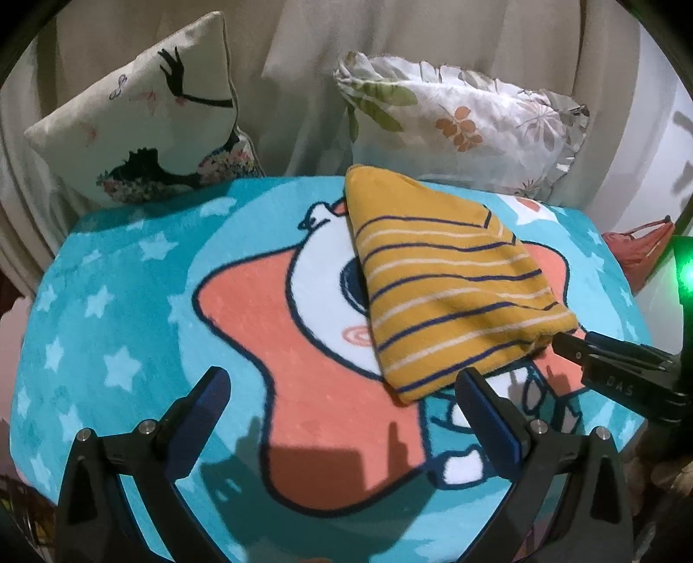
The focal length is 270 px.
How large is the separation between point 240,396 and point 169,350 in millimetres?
89

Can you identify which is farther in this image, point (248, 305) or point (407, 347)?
point (248, 305)

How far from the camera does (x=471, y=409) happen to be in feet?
0.296

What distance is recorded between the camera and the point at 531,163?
1.146 ft

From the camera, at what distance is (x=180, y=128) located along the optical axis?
0.234m

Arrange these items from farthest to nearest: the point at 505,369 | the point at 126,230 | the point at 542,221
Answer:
the point at 542,221 → the point at 126,230 → the point at 505,369

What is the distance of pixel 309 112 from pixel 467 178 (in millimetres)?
279

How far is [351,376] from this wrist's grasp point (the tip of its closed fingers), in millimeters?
95

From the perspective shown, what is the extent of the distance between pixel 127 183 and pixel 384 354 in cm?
40.8

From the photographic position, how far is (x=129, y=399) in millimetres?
177

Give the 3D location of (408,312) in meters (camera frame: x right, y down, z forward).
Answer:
(0.051, 0.018, 0.206)

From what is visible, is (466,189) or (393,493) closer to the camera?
(393,493)

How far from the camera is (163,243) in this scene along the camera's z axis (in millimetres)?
290

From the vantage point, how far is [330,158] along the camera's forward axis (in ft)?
1.355

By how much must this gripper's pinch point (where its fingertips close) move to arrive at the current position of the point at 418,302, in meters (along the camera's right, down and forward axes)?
(0.060, -0.025, 0.076)

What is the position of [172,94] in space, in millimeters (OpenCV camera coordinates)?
(-187, -214, 187)

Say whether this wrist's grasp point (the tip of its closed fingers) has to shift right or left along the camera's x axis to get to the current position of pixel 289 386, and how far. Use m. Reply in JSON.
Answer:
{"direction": "left", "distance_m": 0.044}

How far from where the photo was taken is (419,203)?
29.1 centimetres

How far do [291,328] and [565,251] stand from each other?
0.451 m

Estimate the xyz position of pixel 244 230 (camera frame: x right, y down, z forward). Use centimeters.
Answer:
(-12.3, -7.5, 31.1)

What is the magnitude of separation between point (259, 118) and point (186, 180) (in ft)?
0.474

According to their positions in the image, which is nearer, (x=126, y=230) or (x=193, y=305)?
(x=193, y=305)

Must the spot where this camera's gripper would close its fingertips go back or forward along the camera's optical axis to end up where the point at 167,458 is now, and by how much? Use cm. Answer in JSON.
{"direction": "back", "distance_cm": 7.5}

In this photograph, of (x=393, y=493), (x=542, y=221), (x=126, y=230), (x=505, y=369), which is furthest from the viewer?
(x=542, y=221)

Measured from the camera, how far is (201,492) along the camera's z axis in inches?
5.69

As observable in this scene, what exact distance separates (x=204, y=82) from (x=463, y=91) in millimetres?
340

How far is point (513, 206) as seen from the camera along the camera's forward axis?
1.294 feet
